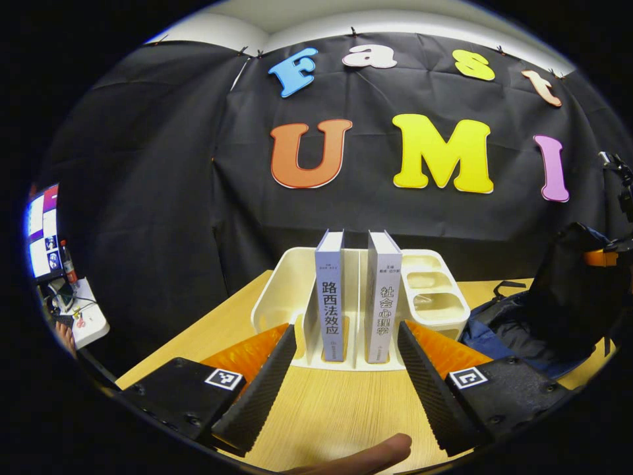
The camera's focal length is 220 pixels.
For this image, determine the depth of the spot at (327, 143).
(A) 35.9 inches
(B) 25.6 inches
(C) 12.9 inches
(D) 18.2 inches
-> (B) 25.6 inches
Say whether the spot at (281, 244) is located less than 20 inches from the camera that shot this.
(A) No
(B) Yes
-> (A) No
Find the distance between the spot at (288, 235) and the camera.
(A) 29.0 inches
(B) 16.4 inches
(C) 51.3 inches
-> (A) 29.0 inches
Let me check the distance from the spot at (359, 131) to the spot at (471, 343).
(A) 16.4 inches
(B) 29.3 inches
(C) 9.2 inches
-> (B) 29.3 inches
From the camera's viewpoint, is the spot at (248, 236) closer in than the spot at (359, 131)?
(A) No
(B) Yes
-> (A) No
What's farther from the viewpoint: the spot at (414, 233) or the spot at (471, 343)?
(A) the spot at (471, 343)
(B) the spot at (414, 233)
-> (B) the spot at (414, 233)
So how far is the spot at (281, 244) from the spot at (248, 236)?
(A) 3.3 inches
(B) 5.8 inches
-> (B) 5.8 inches
